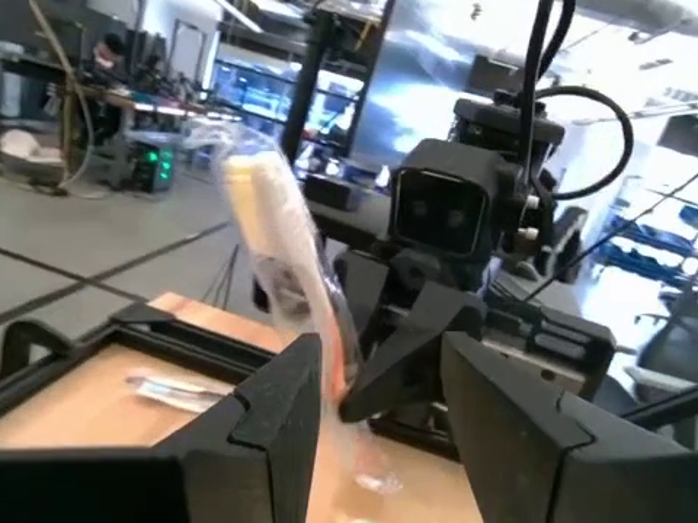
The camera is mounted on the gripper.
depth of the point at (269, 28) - 489 centimetres
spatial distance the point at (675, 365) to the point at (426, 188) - 221 centimetres
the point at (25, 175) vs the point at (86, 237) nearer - the point at (86, 237)
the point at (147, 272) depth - 286 centimetres
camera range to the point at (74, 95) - 397 centimetres
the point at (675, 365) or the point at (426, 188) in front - the point at (426, 188)
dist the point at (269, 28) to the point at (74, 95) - 205 centimetres
